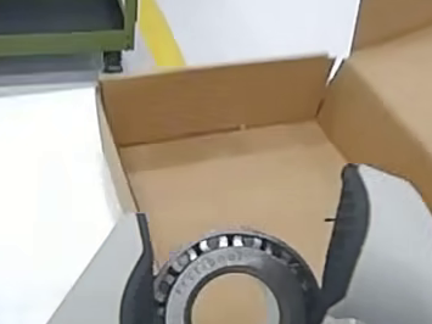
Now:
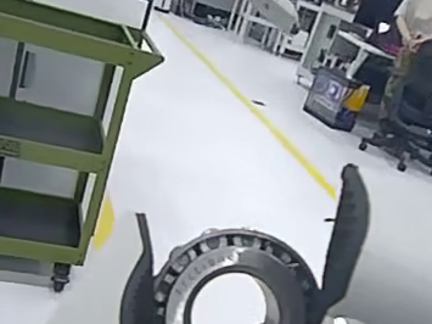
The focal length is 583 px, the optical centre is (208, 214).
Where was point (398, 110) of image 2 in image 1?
out of view
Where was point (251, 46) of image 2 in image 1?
out of view
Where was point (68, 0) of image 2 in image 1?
out of view
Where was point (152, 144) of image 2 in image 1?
out of view
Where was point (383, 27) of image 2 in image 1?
out of view
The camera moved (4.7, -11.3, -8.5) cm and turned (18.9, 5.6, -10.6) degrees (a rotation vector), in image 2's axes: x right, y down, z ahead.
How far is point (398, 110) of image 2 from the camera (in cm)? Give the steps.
Match in image 1: out of view, so can't triangulate
Depth by eye ≈ 389.1 cm
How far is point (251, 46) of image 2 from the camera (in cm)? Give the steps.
Match in image 1: out of view, so can't triangulate
Depth by eye ≈ 570.4 cm
